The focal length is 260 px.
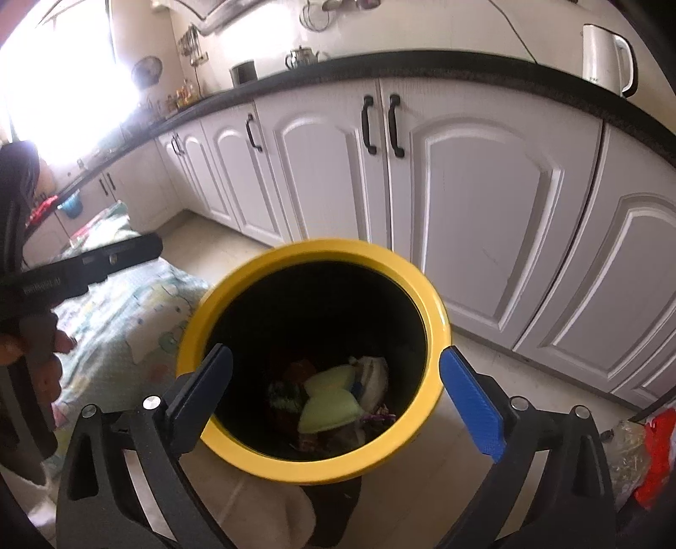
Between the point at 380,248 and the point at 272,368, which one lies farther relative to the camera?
the point at 272,368

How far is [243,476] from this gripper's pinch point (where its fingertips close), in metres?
0.20

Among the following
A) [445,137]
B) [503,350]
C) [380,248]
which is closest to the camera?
[380,248]

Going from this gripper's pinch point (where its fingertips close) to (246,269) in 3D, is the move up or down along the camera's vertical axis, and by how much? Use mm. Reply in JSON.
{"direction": "up", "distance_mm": 47}

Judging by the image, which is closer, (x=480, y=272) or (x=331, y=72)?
(x=331, y=72)

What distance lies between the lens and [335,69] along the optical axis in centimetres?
38.0

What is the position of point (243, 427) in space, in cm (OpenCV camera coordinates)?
(-10.2, 16.7, 24.1)

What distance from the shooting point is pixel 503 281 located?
47.2 cm

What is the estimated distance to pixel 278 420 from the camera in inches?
13.64

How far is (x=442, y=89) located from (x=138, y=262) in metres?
0.46

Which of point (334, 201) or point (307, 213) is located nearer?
point (334, 201)

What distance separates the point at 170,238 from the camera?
1.52m

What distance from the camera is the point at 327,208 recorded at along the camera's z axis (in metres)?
0.70

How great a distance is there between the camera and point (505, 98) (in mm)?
255

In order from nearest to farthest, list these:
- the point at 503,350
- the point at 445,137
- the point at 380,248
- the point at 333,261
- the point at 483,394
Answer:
the point at 483,394, the point at 380,248, the point at 333,261, the point at 445,137, the point at 503,350

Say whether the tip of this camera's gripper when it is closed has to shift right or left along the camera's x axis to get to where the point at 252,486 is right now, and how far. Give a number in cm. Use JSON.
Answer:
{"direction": "left", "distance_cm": 8.3}

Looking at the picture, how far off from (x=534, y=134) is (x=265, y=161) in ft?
2.34

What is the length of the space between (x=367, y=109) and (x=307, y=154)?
0.740 feet

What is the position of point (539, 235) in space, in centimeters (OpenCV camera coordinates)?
(36.8, -7.6, 35.8)

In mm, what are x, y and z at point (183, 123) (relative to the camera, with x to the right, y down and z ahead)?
(-697, -706, 887)

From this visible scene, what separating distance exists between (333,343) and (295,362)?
7.4 cm

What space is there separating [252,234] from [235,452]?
1065 millimetres

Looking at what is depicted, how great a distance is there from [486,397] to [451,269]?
534 millimetres

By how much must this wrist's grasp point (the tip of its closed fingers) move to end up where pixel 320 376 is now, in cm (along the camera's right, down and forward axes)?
(-2.4, 11.6, 24.8)

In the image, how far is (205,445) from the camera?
20.2cm

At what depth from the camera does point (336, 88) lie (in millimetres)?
426

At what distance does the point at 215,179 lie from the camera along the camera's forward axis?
1.04 m
